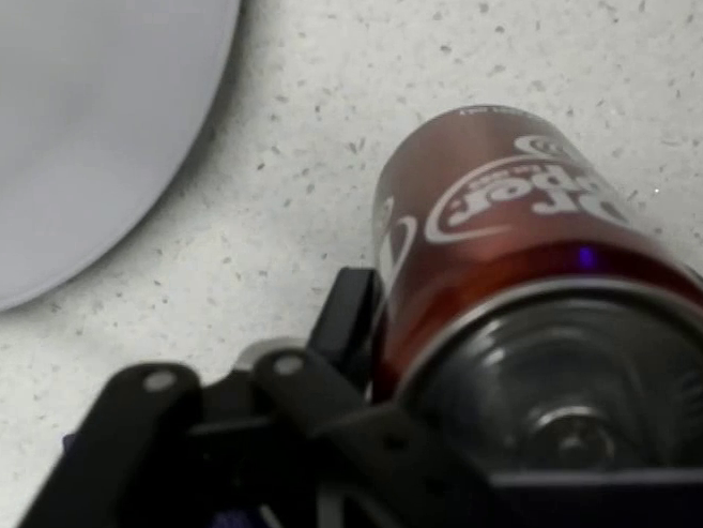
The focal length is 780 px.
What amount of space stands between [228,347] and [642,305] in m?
0.18

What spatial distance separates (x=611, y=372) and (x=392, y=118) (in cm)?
13.9

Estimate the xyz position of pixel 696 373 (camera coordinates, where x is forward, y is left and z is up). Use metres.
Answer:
(0.112, -0.049, -0.016)

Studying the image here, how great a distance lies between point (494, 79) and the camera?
227 millimetres

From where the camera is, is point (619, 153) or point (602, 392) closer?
point (602, 392)

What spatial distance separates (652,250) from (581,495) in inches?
1.53

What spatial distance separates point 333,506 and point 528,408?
31 millimetres

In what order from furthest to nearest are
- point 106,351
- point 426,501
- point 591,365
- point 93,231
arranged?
1. point 106,351
2. point 93,231
3. point 591,365
4. point 426,501

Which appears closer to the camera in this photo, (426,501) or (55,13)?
(426,501)

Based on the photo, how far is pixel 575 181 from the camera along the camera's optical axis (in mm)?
136

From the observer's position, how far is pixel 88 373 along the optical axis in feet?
0.91

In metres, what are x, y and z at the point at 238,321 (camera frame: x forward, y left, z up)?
(0.265, 0.038, -0.019)

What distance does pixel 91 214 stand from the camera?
246 mm

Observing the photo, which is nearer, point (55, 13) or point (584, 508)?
point (584, 508)

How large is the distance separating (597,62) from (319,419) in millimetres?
158

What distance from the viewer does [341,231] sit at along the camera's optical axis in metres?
0.25

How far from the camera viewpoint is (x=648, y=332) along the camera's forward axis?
0.359 feet

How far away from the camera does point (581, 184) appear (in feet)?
0.45

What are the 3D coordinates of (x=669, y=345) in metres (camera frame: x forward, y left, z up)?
(0.111, -0.045, -0.011)

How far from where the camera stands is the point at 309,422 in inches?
4.30

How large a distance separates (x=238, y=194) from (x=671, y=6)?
0.14 metres

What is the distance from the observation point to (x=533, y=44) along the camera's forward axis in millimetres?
223

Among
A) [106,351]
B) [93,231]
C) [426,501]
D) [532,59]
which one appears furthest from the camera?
[106,351]
